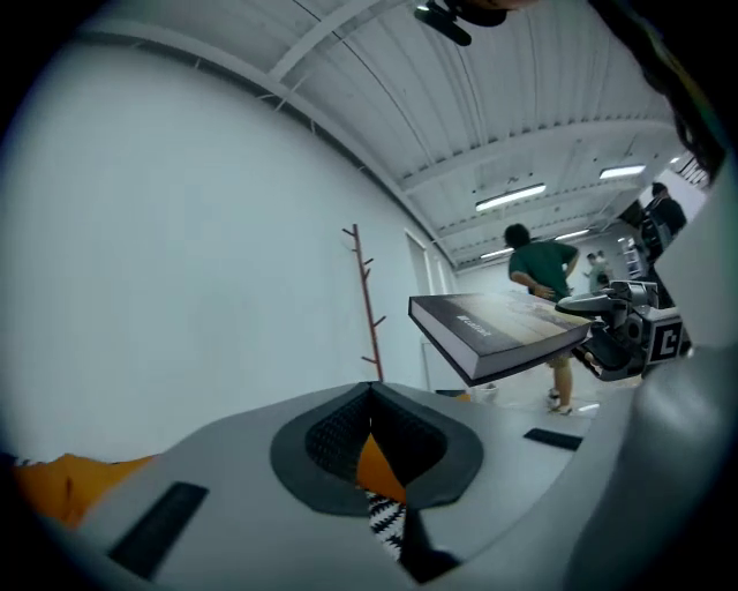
[INFO] pixel 245,188 vs pixel 517,201 farther: pixel 517,201
[INFO] depth reading for pixel 324,312: 0.99 m
[INFO] viewer distance to pixel 330,247: 1.16 m
[INFO] pixel 479,226 camera distance: 3.41 m
